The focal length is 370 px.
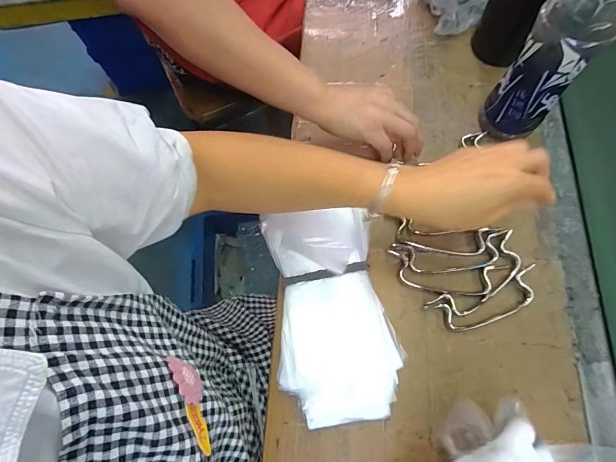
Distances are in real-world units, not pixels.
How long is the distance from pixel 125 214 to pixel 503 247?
0.382 m

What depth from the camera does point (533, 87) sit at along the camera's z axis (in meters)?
0.390

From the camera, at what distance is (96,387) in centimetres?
20.2

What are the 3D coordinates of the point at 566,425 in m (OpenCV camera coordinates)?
(0.253, 0.190, 0.359)

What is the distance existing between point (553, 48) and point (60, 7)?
1.168 meters

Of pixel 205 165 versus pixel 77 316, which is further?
pixel 205 165

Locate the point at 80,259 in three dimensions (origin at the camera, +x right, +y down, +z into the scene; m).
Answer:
(-0.146, 0.018, 0.237)

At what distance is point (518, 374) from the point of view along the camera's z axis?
0.381 meters

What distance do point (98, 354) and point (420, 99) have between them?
0.469 meters

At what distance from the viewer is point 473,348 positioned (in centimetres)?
39.0

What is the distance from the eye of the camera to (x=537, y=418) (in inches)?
14.30

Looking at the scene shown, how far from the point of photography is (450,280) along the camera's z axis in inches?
16.21

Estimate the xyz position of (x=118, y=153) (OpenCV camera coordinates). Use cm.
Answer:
(-13.0, -5.3, 25.2)

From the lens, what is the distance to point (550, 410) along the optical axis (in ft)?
1.203

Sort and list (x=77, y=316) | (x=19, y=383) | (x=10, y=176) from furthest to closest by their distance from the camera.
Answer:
(x=77, y=316), (x=10, y=176), (x=19, y=383)

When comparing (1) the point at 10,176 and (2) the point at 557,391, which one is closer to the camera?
(1) the point at 10,176

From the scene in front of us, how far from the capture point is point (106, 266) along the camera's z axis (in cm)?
25.5

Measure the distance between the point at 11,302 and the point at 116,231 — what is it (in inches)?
3.41

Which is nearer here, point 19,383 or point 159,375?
point 19,383

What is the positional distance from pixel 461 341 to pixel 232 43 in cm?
38.2

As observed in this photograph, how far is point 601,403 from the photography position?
0.364 m

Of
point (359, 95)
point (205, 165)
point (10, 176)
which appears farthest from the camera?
point (359, 95)

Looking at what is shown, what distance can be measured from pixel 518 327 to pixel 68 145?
0.438m
